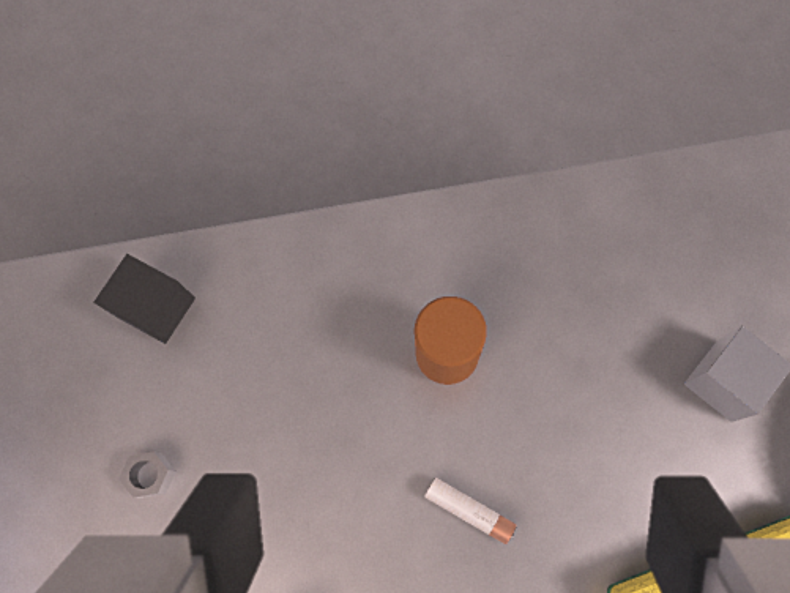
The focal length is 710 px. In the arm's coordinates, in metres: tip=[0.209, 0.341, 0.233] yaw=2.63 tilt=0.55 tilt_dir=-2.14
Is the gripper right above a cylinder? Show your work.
Cylinder: at (448, 339)
Going straight down, the gripper lands at: (439, 514)
Error right in the picture ≈ 0.002 m
Error up in the picture ≈ 0.074 m
Picture right, in the arm's axes = (cos(yaw), sin(yaw)) = (cos(2.63), sin(2.63)) = (-0.872, 0.490)
Picture up, in the arm's axes = (-sin(yaw), cos(yaw)) = (-0.490, -0.872)
Move = error right × picture right + error up × picture up = 0.002 × (-0.872, 0.490) + 0.074 × (-0.490, -0.872) = (-0.038, -0.064) m
New position = tip + move = (0.209, 0.341) + (-0.038, -0.064) = (0.171, 0.277) m
Distance to move = √((-0.038)² + (-0.064)²) = 0.074 m
Lined up (within 0.02 m)? 0.074 ≥ 0.02, so no
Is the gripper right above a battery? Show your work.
Battery: at (470, 511)
Going straight down, the gripper lands at: (439, 514)
Error right in the picture ≈ 0.014 m
Error up in the picture ≈ 0.002 m
Picture right, in the arm's axes = (cos(yaw), sin(yaw)) = (cos(2.63), sin(2.63)) = (-0.872, 0.490)
Picture up, in the arm's axes = (-sin(yaw), cos(yaw)) = (-0.490, -0.872)
Move = error right × picture right + error up × picture up = 0.014 × (-0.872, 0.490) + 0.002 × (-0.490, -0.872) = (-0.013, 0.005) m
New position = tip + move = (0.209, 0.341) + (-0.013, 0.005) = (0.196, 0.346) m
Distance to move = √((-0.013)² + 0.005²) = 0.014 m
Lined up (within 0.02 m)? 0.014 < 0.02, so yes
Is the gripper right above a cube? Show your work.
Cube: at (145, 298)
Going straight down, the gripper lands at: (439, 514)
Error right in the picture ≈ -0.135 m
Error up in the picture ≈ 0.095 m
Picture right, in the arm's axes = (cos(yaw), sin(yaw)) = (cos(2.63), sin(2.63)) = (-0.872, 0.490)
Picture up, in the arm's axes = (-sin(yaw), cos(yaw)) = (-0.490, -0.872)
Move = error right × picture right + error up × picture up = -0.135 × (-0.872, 0.490) + 0.095 × (-0.490, -0.872) = (0.071, -0.149) m
New position = tip + move = (0.209, 0.341) + (0.071, -0.149) = (0.280, 0.192) m
Distance to move = √(0.071² + (-0.149)²) = 0.165 m
Lined up (within 0.02 m)? 0.165 ≥ 0.02, so no
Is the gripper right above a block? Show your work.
Block: at (738, 374)
Going straight down, the gripper lands at: (439, 514)
Error right in the picture ≈ 0.136 m
Error up in the picture ≈ 0.065 m
Picture right, in the arm's axes = (cos(yaw), sin(yaw)) = (cos(2.63), sin(2.63)) = (-0.872, 0.490)
Picture up, in the arm's axes = (-sin(yaw), cos(yaw)) = (-0.490, -0.872)
Move = error right × picture right + error up × picture up = 0.136 × (-0.872, 0.490) + 0.065 × (-0.490, -0.872) = (-0.150, 0.010) m
New position = tip + move = (0.209, 0.341) + (-0.150, 0.010) = (0.059, 0.351) m
Distance to move = √((-0.150)² + 0.010²) = 0.150 m
Lined up (within 0.02 m)? 0.150 ≥ 0.02, so no
